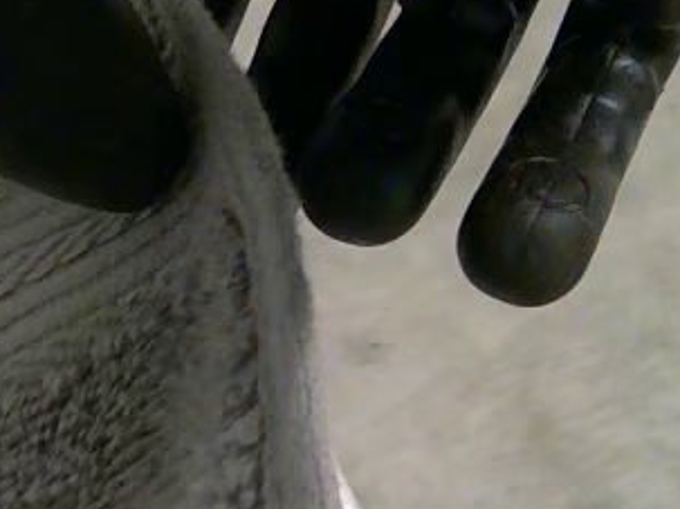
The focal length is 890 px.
Camera-to-spot at (616,234) range? [cm] Answer in JSON.
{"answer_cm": 62.4}

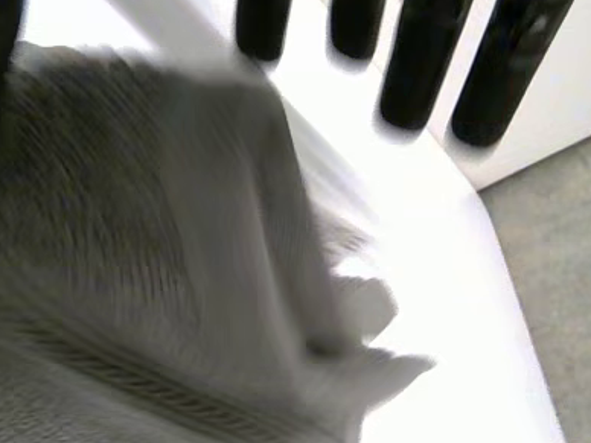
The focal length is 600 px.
Camera-to-spot at (451,302) range? [cm] Answer in JSON.
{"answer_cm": 54.2}

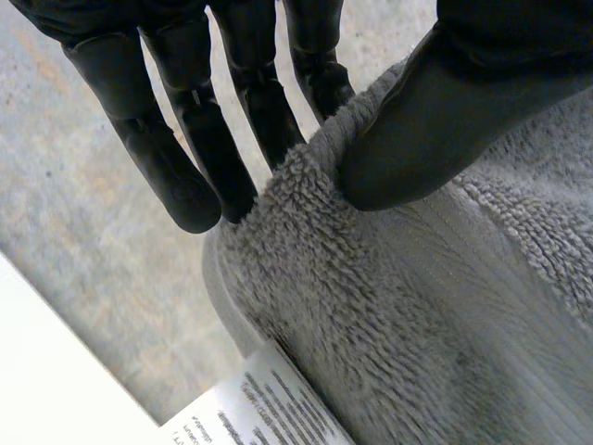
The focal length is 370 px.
Camera-to-spot at (106,400) range? [cm] Answer in JSON.
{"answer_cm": 53.6}

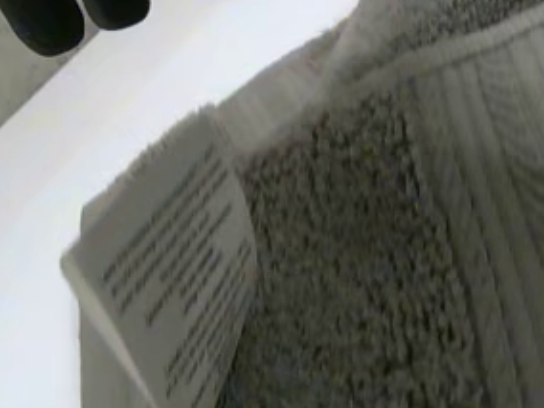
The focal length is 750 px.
Camera-to-spot at (25,328) range? [cm] Answer in JSON.
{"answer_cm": 29.2}

